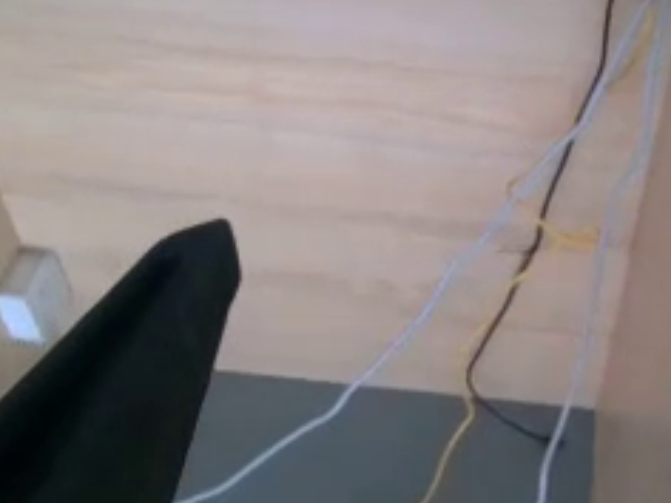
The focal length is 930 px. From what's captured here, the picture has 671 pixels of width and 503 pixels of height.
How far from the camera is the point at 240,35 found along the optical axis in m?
1.040

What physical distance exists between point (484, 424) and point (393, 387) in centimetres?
14.5

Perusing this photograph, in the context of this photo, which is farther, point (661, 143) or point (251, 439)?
point (251, 439)

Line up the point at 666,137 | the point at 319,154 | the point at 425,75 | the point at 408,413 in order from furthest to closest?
the point at 408,413 → the point at 319,154 → the point at 425,75 → the point at 666,137

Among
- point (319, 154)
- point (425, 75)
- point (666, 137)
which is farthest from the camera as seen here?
point (319, 154)

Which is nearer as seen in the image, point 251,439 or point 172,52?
point 172,52

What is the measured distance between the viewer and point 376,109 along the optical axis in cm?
106.0

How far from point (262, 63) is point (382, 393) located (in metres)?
0.533

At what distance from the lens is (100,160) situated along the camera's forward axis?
3.979 ft

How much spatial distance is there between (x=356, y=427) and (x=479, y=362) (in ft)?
0.631

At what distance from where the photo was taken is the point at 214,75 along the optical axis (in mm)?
1085

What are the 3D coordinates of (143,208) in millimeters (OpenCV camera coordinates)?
(-225, -49, 1253)

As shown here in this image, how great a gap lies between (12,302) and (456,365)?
1.842ft

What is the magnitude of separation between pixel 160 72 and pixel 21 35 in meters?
0.145

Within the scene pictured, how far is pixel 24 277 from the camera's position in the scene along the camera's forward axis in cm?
130.0

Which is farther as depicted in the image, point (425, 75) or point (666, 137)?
point (425, 75)

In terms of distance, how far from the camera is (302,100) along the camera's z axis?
3.531ft

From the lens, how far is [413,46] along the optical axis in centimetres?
99.2

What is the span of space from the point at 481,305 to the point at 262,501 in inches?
15.20

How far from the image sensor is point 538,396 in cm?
133.4

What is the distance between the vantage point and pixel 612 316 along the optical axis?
1.180 m

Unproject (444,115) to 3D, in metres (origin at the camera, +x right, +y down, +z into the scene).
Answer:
(0.120, -0.145, 1.042)

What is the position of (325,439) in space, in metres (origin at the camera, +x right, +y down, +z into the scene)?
(-0.009, 0.261, 1.343)
